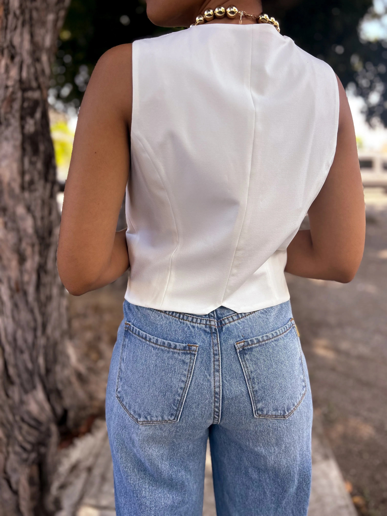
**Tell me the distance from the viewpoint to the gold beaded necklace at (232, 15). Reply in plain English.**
It's about 44.5 in away.

